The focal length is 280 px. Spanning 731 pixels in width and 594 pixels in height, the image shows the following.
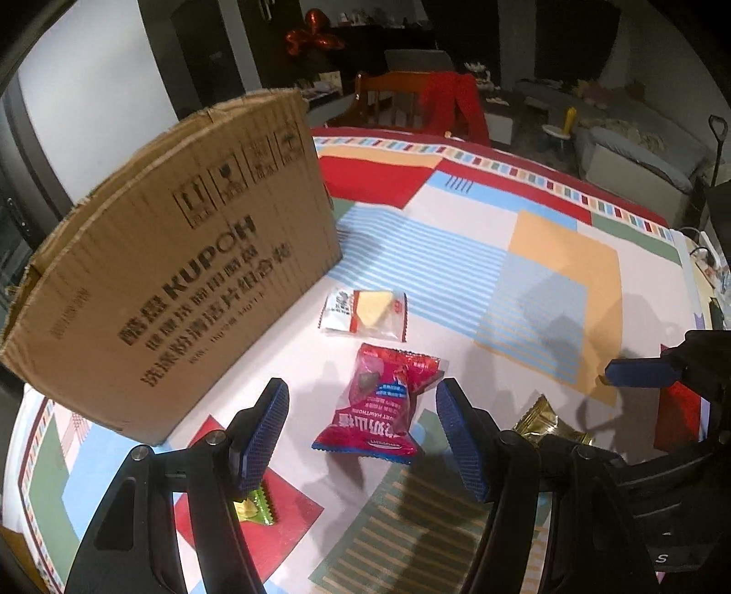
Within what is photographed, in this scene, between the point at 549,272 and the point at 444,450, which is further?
the point at 549,272

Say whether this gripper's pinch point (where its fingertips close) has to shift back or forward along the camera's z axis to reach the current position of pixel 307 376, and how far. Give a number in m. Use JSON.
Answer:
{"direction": "forward", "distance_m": 0.054}

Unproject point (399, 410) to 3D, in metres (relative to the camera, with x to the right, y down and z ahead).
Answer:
(0.019, 0.051, 0.137)

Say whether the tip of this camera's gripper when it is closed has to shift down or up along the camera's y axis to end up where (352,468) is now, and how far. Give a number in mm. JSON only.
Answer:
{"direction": "down", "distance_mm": 57}

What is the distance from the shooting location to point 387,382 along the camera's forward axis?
0.474ft

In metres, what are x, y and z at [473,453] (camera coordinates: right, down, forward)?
(0.034, 0.044, 0.074)

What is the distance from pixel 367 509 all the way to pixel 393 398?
0.228 feet

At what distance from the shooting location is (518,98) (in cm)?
175.1

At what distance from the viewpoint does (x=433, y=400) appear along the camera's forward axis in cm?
16.4

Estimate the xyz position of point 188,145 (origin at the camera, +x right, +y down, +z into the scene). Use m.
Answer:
(-0.080, -0.076, 0.094)

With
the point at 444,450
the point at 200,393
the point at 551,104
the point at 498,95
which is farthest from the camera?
the point at 551,104

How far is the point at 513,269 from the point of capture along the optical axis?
8.33 inches

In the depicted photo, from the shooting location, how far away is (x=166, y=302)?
126 millimetres

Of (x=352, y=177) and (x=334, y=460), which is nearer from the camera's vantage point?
(x=334, y=460)

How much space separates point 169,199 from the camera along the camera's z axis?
0.101 m

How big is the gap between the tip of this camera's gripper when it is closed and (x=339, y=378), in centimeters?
5.4

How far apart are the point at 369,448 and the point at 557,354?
145 millimetres

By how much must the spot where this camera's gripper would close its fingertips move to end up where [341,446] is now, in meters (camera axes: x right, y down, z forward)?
(-0.010, 0.036, 0.004)

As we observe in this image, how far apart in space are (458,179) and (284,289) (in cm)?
24.5

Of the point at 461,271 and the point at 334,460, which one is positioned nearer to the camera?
the point at 334,460

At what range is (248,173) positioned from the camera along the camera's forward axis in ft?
0.423

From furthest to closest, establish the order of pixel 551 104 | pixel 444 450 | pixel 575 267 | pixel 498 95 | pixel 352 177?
pixel 551 104 → pixel 498 95 → pixel 352 177 → pixel 575 267 → pixel 444 450

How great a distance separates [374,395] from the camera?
0.460 feet

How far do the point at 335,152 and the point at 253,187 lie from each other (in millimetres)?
309

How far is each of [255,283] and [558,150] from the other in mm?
2632

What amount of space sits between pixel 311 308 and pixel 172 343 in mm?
108

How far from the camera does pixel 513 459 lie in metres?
0.064
